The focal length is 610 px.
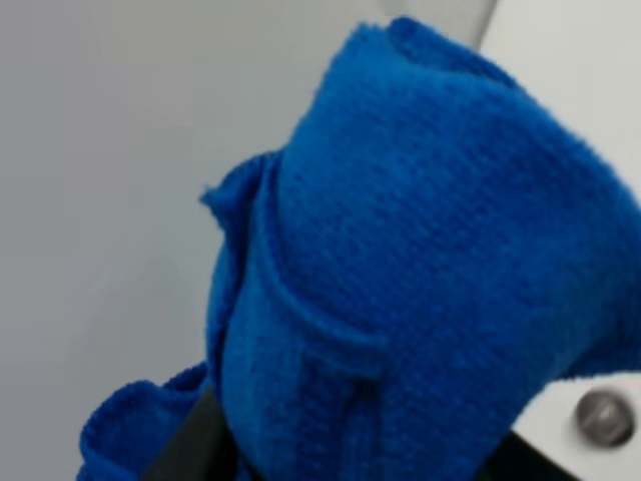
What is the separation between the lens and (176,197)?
0.48m

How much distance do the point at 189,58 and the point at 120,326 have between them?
8.37 inches

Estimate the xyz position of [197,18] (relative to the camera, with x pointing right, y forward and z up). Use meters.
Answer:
(-0.093, 0.470, 0.167)

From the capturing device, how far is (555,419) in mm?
391

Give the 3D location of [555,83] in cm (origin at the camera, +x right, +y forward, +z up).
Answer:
(18.2, 47.3, 11.8)

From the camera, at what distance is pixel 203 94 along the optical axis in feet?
1.57

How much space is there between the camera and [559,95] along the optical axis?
0.47 metres

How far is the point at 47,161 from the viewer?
0.43m

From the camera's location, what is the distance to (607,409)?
37.3cm

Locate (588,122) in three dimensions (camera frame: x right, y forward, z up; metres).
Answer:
(0.195, 0.445, 0.083)

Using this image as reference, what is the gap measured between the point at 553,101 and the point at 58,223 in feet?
1.24

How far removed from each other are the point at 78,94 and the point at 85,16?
2.16 inches

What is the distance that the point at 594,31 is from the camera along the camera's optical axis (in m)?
0.47

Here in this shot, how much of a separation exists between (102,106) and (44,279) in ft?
0.43

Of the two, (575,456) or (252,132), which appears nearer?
(575,456)

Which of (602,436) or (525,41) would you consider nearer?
(602,436)

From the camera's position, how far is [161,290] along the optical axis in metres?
0.48

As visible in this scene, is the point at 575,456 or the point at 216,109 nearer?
the point at 575,456

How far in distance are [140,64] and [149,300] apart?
179 mm

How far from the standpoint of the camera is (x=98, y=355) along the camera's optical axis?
1.539 ft

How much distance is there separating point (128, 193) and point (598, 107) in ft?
1.15
